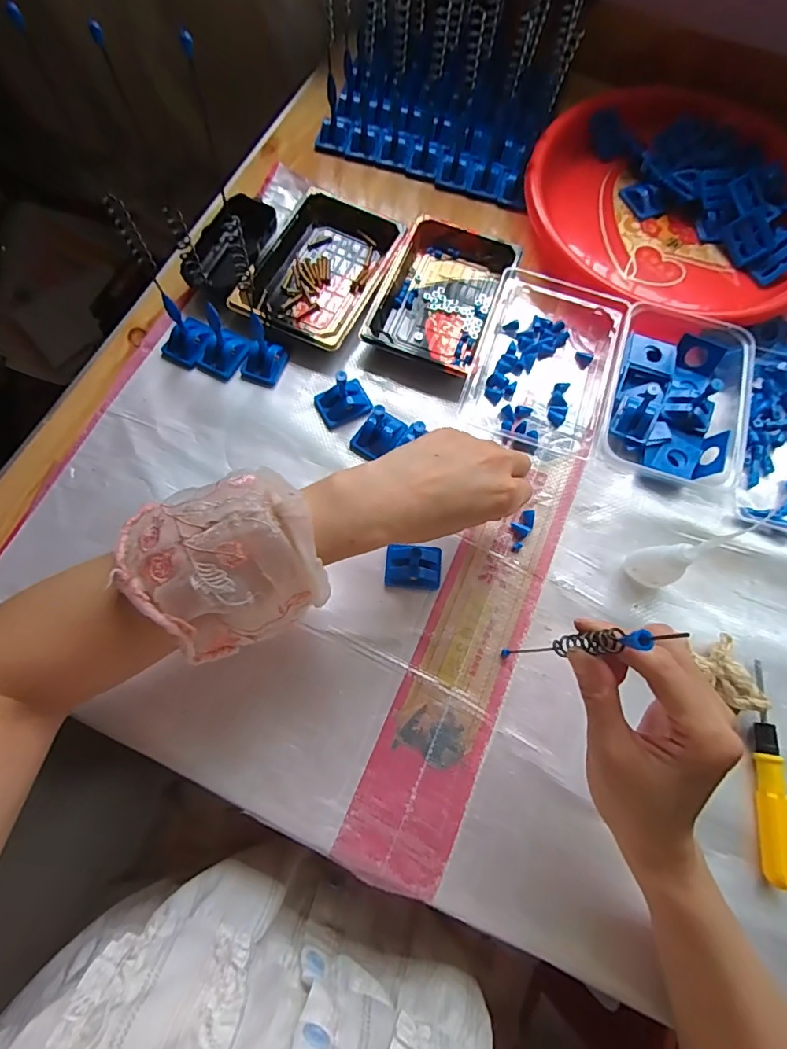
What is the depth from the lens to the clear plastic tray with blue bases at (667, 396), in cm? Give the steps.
Edges: (699, 318), (663, 480)
Physical span across the line of sight ≈ 14.6 cm
Span in pixels = √((699 − 663)² + (480 − 318)²) = 166 px
Focal length ≈ 480 px
Depth = focal length × physical span ÷ span in pixels = 480 × 14.6 ÷ 166 = 42.2 cm
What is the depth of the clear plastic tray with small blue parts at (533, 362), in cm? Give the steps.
Edges: (564, 283), (515, 448)
Physical span across the line of sight ≈ 15.7 cm
Span in pixels = √((564 − 515)² + (448 − 283)²) = 172 px
Depth = focal length × physical span ÷ span in pixels = 480 × 15.7 ÷ 172 = 43.8 cm
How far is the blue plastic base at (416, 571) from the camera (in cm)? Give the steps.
Edges: (385, 568), (441, 568)
Physical span across the line of sight ≈ 4.4 cm
Span in pixels = 441 − 385 = 56 px
Depth = focal length × physical span ÷ span in pixels = 480 × 4.4 ÷ 56 = 37.7 cm
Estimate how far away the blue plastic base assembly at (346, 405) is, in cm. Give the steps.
Edges: (318, 414), (362, 387)
Physical span across the line of sight ≈ 4.4 cm
Span in pixels = √((362 − 318)² + (414 − 387)²) = 52 px
Depth = focal length × physical span ÷ span in pixels = 480 × 4.4 ÷ 52 = 40.6 cm
